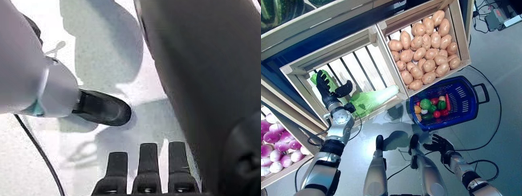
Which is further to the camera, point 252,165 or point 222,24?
point 222,24

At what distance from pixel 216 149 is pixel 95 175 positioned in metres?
0.550

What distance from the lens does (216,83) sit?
0.204 feet

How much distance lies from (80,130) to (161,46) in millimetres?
524

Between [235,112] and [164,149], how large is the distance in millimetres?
534

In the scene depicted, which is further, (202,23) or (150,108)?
(150,108)

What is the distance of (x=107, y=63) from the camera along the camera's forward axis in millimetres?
590

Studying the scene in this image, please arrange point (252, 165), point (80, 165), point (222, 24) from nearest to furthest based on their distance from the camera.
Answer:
point (252, 165) → point (222, 24) → point (80, 165)

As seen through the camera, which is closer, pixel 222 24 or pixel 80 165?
pixel 222 24

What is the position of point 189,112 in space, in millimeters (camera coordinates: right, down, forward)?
(17, 4, 70)

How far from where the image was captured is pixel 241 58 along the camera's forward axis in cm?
6.2

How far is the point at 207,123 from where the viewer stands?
0.202 feet

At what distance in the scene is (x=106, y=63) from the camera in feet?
1.935

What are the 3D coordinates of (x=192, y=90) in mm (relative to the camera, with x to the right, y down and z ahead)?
(18, -2, 69)

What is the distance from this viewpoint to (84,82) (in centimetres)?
59.0

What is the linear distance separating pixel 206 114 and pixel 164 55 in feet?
0.101

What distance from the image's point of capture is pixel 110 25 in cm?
59.9

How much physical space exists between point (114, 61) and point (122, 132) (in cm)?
16.7

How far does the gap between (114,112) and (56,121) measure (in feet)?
0.451

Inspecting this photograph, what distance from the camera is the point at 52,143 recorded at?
58.7 centimetres

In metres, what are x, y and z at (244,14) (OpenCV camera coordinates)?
(0.035, -0.025, 0.073)

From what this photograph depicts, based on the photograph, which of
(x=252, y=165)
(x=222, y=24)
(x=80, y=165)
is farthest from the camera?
(x=80, y=165)

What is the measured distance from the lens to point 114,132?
1.908 feet
